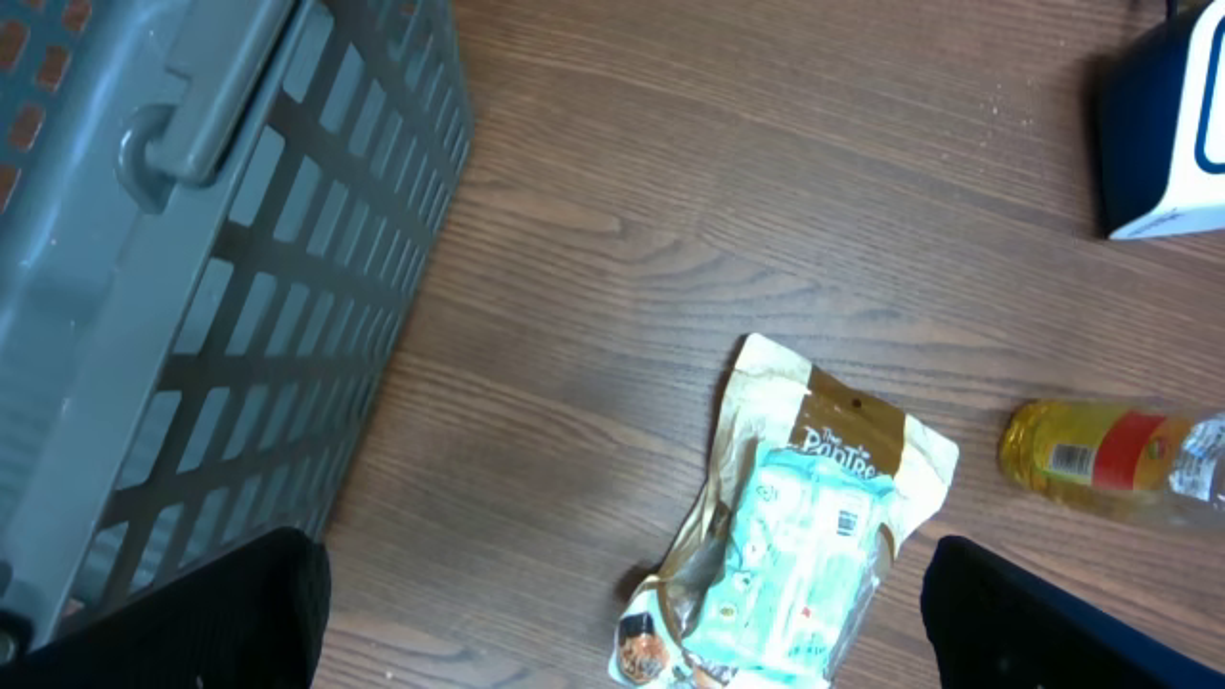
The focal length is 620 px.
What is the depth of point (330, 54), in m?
0.181
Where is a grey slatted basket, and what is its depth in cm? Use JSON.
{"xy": [192, 228], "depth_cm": 14.0}
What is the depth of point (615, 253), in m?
0.398
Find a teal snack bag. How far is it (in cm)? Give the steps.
Position in the image: (804, 536)
Edge pixels: (691, 509), (875, 590)
Size in the image = √((875 − 691)² + (590 − 509)²) = 201 px
Physical size ≈ 11.3 cm
Depth = focal length × physical size ÷ size in the image = 620 × 11.3 ÷ 201 = 34.9 cm
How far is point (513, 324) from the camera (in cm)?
39.5
